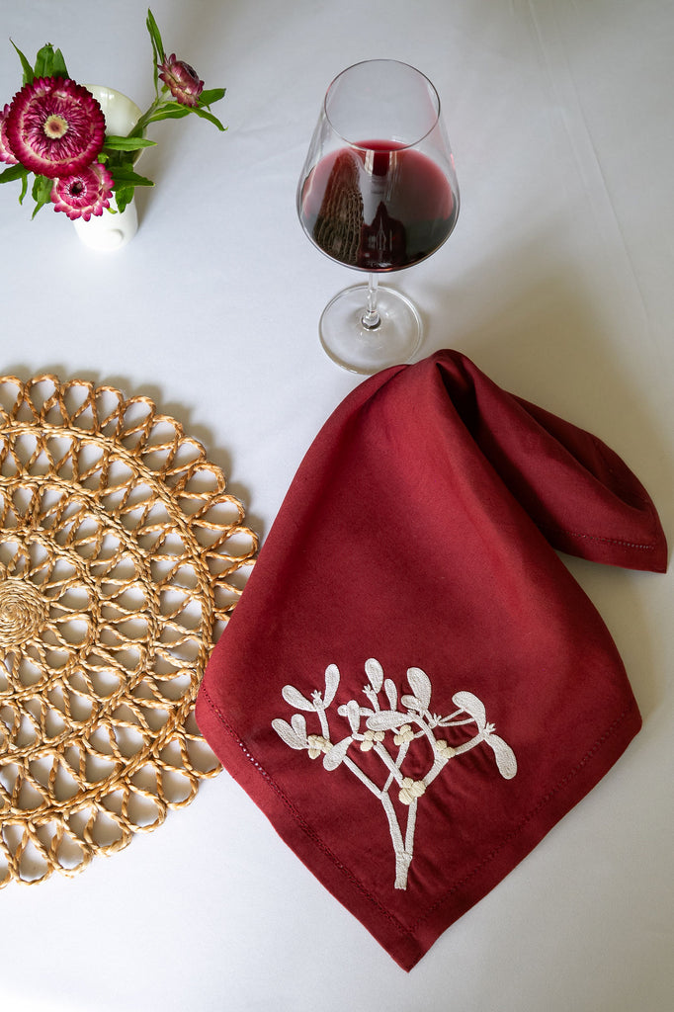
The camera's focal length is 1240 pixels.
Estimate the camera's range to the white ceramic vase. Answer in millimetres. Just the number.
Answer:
988
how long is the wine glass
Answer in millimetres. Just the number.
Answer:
211
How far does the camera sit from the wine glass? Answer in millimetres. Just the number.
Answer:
804
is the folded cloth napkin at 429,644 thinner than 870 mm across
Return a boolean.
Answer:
True
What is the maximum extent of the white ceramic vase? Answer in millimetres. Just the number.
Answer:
125
